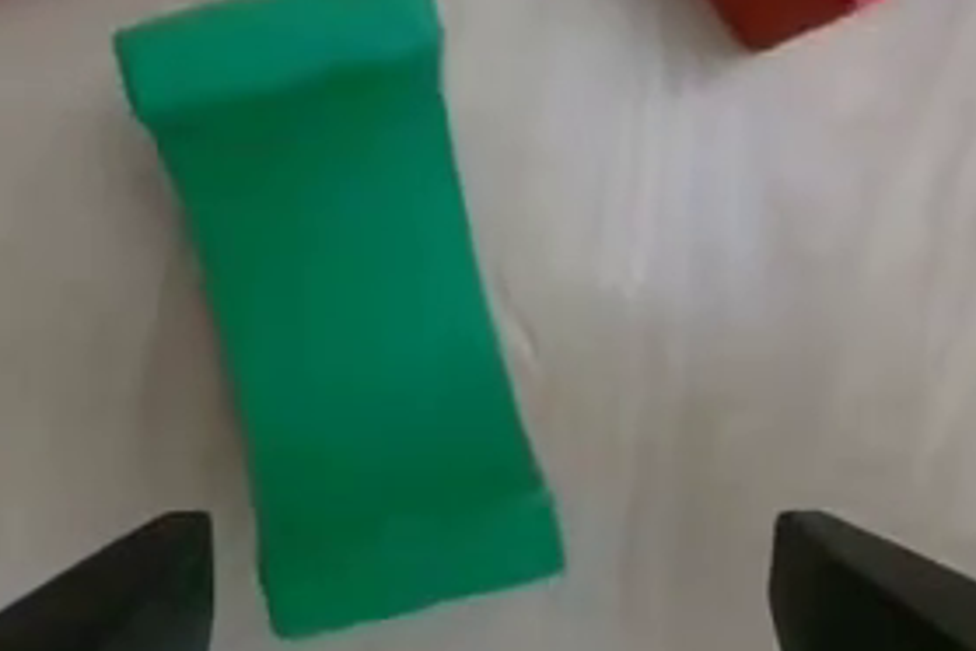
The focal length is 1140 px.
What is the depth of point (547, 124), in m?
0.134
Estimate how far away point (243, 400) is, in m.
0.117
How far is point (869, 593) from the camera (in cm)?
8.8
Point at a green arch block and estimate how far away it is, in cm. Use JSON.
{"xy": [334, 288], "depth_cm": 11.5}
